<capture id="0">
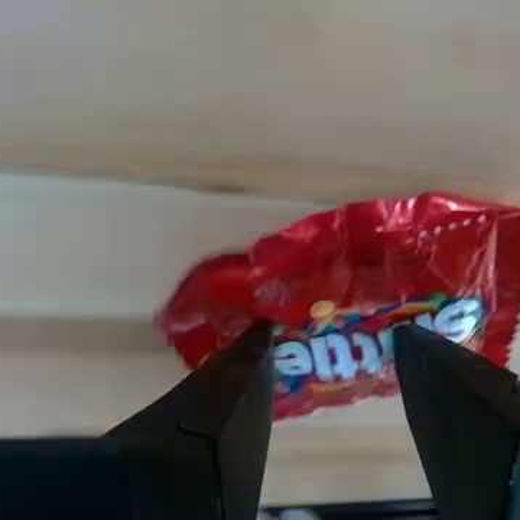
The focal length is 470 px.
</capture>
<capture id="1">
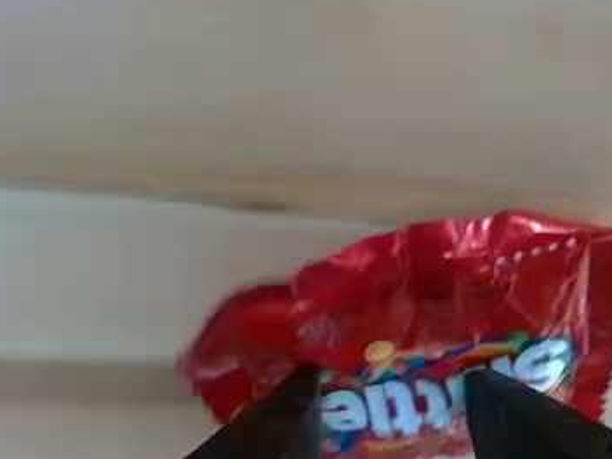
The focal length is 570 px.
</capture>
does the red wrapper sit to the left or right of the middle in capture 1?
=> Right
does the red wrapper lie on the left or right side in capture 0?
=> Right
